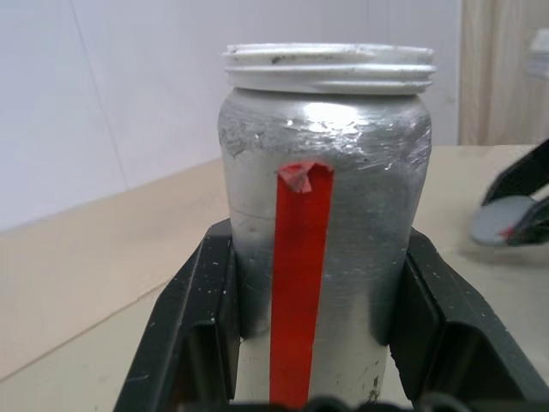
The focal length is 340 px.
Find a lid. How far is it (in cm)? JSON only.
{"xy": [305, 68], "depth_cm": 5.6}
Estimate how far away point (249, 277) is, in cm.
7.2
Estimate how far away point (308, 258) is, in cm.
6.2
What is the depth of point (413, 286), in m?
0.07
